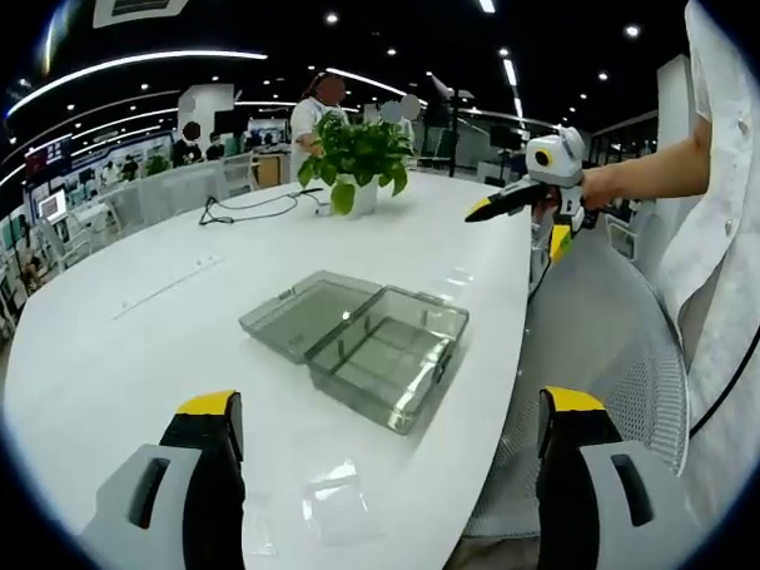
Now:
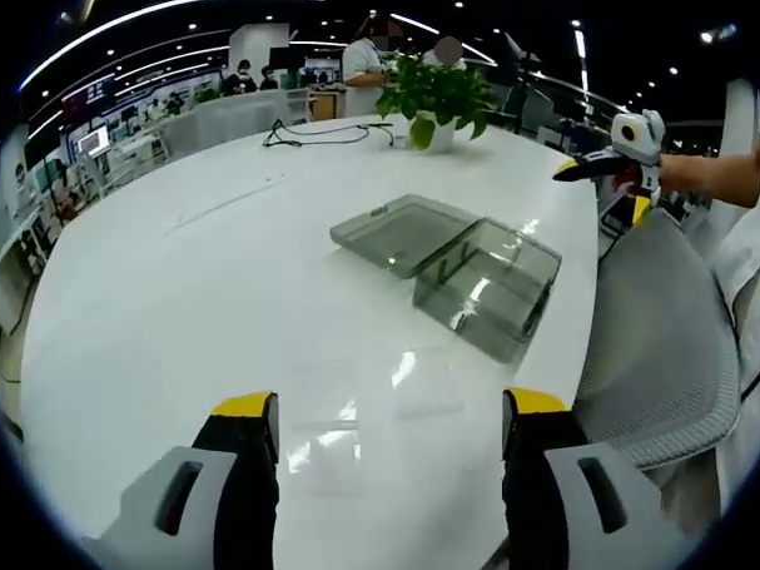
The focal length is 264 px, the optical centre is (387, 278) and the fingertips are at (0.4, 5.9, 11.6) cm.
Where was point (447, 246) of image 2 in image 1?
[340, 326]
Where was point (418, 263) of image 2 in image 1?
[309, 349]
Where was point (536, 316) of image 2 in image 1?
[436, 384]
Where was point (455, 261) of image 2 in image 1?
[356, 337]
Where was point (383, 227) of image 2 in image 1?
[292, 310]
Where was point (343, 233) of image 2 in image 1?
[250, 322]
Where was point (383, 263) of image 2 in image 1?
[282, 351]
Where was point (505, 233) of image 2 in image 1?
[408, 299]
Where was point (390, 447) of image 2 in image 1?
[297, 520]
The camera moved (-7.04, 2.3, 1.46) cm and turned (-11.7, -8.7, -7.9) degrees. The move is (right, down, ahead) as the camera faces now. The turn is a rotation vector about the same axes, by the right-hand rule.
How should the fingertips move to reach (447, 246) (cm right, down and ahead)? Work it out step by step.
Match in image 1: (340, 326)
Lens distortion: small
With the camera's turn undone = (340, 326) rotated by (11.7, 8.7, 7.9) degrees = (379, 267)
Shift in x = 379 - 447 = -68 px
Pixels from centre = 379 - 387 = -8 px
Depth = (focal length * move right - pixels from centre * move ahead) / shift = (264 * (-7.04) - (-8) * 1.46) / (-68) = (-1858.56 - (-11.68)) / (-68) = -1846.88 / (-68) = 27.2 cm
Right of the camera: about 6.3 cm
Down from the camera: about -3.4 cm
Offset = (right, down, depth) - fingertips = (6.3, -3.4, 27.2) - (0.4, 5.9, 11.6) = (5.9, -9.3, 15.6) cm
Is that point where the fingertips would close? no
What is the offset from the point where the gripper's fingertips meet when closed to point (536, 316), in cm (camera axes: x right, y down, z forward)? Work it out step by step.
Match in image 1: (436, 384)
Lens distortion: too large to triangulate
Estimated depth: about 20.5 cm
Right of the camera: about 13.1 cm
Down from the camera: about 3.4 cm
Offset = (right, down, depth) - fingertips = (13.1, 3.4, 20.5) - (0.4, 5.9, 11.6) = (12.7, -2.5, 8.9) cm
Is that point where the fingertips would close? no
